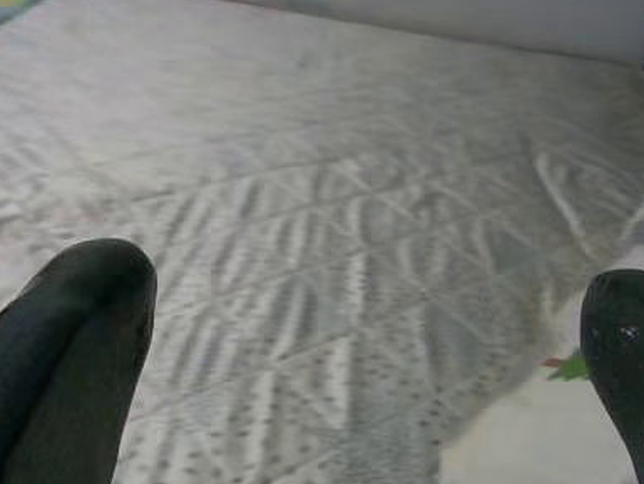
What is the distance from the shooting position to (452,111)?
110.8cm

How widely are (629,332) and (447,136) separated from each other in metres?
0.965

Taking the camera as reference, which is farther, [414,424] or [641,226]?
[641,226]

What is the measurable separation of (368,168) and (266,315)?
336mm

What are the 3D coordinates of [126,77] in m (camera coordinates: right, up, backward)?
(-0.301, 0.252, -1.057)

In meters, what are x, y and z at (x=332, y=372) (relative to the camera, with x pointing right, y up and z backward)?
(0.009, -0.112, -0.587)

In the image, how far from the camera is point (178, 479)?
48.1 centimetres

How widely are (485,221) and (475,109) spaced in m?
0.355

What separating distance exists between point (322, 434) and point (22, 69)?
79.0cm

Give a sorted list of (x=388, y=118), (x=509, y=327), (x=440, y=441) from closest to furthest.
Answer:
(x=440, y=441), (x=509, y=327), (x=388, y=118)

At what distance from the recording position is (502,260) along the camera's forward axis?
768mm

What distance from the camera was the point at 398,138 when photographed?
3.283 feet

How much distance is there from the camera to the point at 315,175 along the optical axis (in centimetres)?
87.4

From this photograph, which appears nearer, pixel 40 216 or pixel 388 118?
pixel 40 216

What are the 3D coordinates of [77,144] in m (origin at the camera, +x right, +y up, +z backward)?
(-0.306, 0.122, -0.861)

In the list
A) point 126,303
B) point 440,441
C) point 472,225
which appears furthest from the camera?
point 472,225

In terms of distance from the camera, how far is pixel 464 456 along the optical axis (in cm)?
45.9

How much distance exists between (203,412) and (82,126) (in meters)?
0.521

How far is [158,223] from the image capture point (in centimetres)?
73.8

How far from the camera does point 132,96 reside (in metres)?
1.001

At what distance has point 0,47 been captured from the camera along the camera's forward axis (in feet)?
3.581

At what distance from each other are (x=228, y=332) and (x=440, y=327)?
0.663ft

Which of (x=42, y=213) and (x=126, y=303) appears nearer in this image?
(x=126, y=303)
